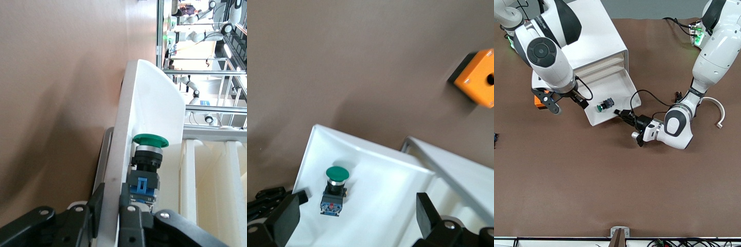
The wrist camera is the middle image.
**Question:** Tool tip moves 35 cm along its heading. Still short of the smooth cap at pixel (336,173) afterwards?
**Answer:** No.

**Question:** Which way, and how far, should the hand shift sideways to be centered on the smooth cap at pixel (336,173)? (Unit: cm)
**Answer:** Left 4.0 cm.

